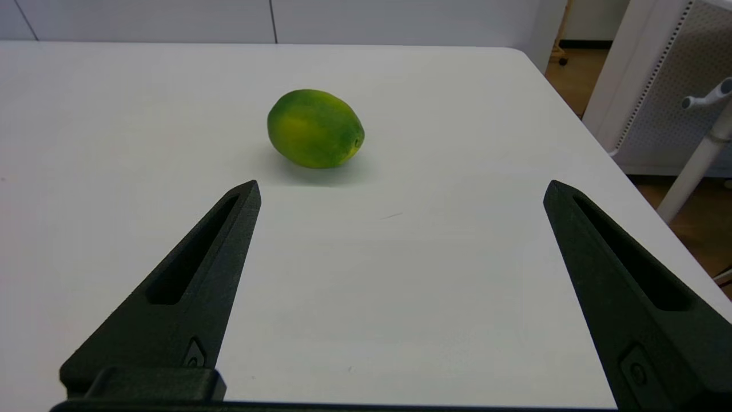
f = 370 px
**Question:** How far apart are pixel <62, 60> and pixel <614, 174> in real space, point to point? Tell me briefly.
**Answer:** The distance separating pixel <62, 60> and pixel <614, 174> is roughly 77.7 centimeters.

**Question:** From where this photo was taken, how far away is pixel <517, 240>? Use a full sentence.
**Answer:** As far as I can tell, pixel <517, 240> is 30.4 centimeters from the camera.

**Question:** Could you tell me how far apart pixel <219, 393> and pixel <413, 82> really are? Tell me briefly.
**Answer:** Pixel <219, 393> and pixel <413, 82> sit about 50.3 centimeters from each other.

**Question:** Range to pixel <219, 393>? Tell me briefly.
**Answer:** The camera sees pixel <219, 393> at a depth of 6.8 centimeters.

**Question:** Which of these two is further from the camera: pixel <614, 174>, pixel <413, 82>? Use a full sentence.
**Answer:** In this photo, of pixel <614, 174> and pixel <413, 82>, the more distant one is pixel <413, 82>.

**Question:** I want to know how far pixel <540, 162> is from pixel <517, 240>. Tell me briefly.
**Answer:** The 3D distance between pixel <540, 162> and pixel <517, 240> comes to 11.8 centimeters.

